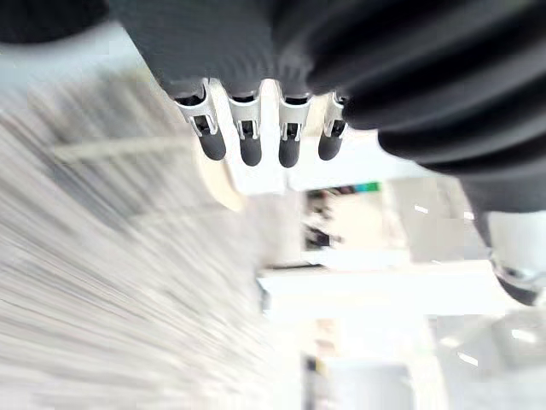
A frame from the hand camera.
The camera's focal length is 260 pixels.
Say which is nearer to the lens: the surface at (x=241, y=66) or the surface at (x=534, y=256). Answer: the surface at (x=241, y=66)
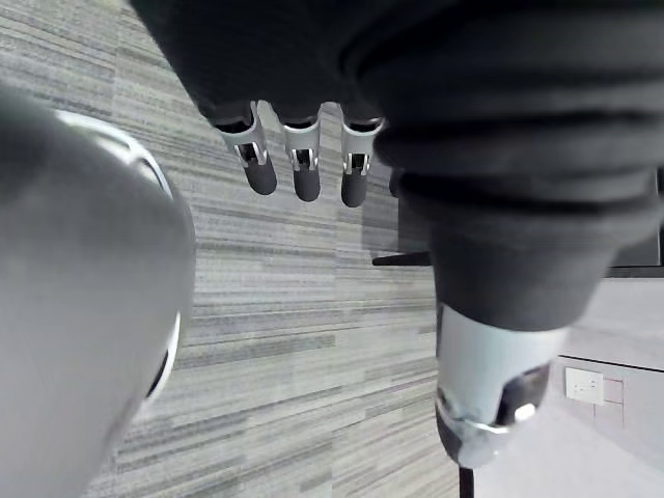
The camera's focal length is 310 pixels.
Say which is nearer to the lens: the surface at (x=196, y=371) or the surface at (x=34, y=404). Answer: the surface at (x=34, y=404)
